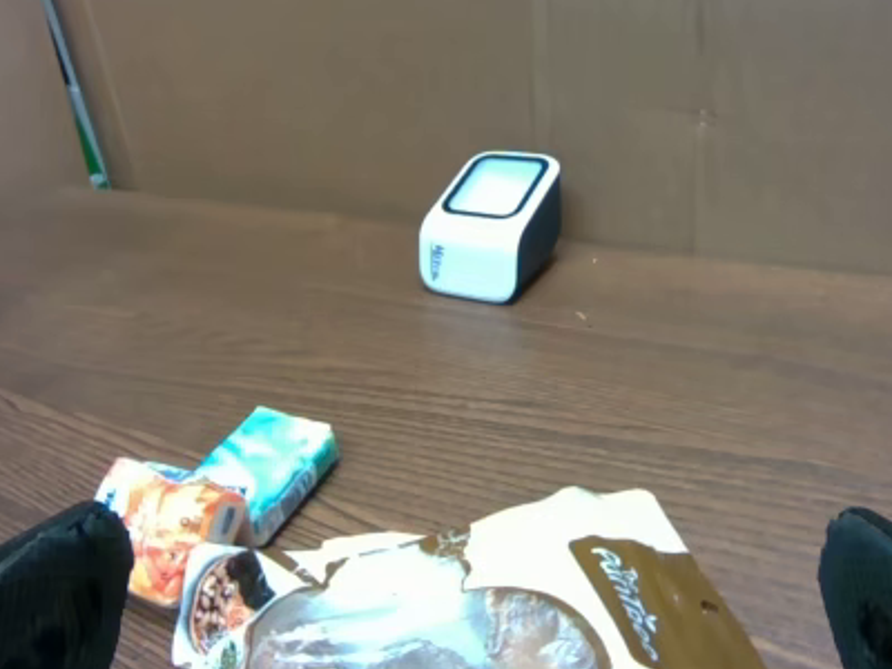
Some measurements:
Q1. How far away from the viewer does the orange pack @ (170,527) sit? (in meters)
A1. Roughly 0.317 meters

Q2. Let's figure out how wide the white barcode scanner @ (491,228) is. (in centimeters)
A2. Roughly 11.9 centimeters

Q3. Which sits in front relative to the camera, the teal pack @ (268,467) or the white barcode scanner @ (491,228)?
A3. The teal pack

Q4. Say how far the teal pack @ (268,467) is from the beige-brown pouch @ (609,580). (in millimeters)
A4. Roughly 181 millimeters

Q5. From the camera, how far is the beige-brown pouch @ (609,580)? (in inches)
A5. Roughly 11.2 inches

